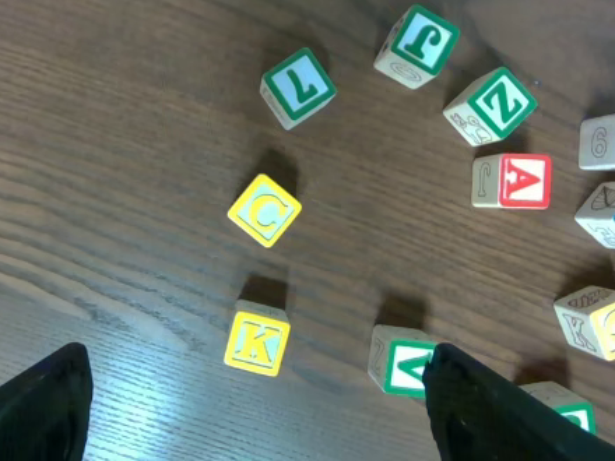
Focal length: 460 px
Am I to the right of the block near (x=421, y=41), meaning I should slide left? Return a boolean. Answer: False
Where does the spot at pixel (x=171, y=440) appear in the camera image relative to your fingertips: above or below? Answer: Below
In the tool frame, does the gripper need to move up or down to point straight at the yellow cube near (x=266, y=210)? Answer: Down
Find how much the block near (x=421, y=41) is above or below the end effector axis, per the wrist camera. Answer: 4.7 cm up
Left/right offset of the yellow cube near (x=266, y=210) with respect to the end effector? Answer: 0.6 cm right
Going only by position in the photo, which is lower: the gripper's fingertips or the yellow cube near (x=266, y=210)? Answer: The gripper's fingertips
